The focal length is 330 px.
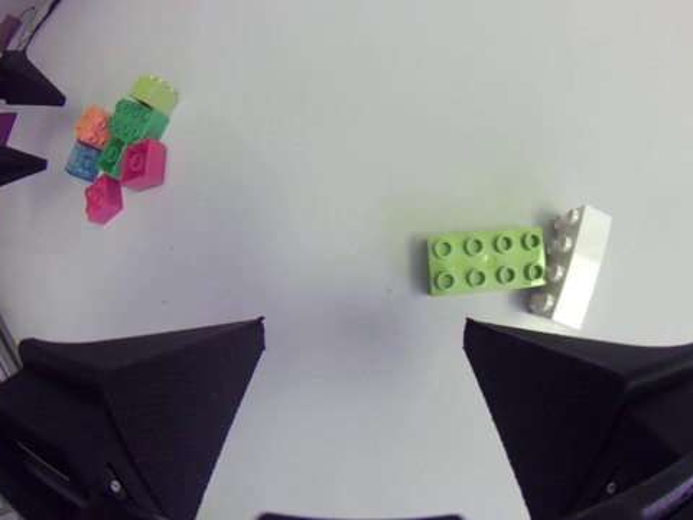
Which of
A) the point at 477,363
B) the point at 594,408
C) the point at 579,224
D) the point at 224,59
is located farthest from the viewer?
the point at 224,59

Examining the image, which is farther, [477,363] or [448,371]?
[448,371]

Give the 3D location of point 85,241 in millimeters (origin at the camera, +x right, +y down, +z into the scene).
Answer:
(-243, -13, 234)

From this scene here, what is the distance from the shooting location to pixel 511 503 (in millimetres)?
155

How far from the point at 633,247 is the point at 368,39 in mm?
230

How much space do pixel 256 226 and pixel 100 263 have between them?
6.43 inches

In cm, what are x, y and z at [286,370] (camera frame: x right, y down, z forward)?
(-3.7, 6.7, 18.9)

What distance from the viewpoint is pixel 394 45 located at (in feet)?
0.622

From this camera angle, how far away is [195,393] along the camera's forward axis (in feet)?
0.230

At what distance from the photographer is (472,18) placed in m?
0.180

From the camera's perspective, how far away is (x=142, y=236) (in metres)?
0.218

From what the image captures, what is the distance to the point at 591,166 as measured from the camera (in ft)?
0.525

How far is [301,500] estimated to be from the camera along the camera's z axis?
0.598 feet

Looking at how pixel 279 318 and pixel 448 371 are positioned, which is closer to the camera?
pixel 448 371

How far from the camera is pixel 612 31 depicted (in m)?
0.156

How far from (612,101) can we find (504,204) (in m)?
0.129

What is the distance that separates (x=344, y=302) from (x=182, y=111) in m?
0.194

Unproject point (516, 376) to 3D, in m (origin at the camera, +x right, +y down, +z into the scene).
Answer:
(0.046, 0.033, 0.078)

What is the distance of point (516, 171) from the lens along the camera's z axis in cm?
17.0

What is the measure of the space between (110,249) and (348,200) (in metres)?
0.206

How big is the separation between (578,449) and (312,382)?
0.514 feet

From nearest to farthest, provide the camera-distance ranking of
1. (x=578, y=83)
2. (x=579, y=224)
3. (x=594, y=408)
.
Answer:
(x=594, y=408) < (x=579, y=224) < (x=578, y=83)
